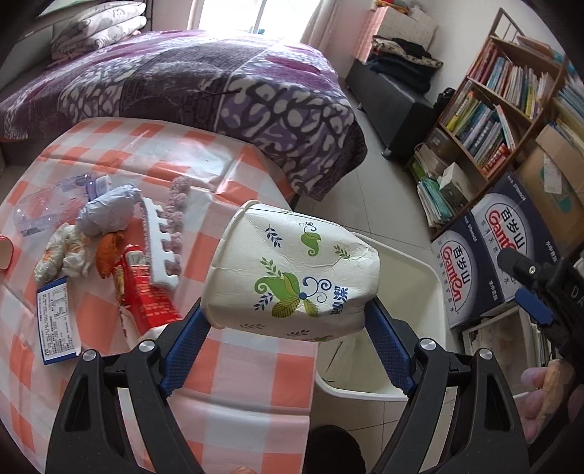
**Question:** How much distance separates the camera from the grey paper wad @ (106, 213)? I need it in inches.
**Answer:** Roughly 7 inches.

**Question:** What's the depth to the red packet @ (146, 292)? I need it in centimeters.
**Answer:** Roughly 16 centimeters.

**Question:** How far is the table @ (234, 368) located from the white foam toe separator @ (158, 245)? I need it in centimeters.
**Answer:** Roughly 14 centimeters.

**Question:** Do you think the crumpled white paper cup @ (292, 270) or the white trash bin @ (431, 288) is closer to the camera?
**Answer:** The crumpled white paper cup.

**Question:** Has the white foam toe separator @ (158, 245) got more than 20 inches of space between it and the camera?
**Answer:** No.

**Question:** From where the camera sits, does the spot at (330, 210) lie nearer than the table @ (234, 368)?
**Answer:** No.

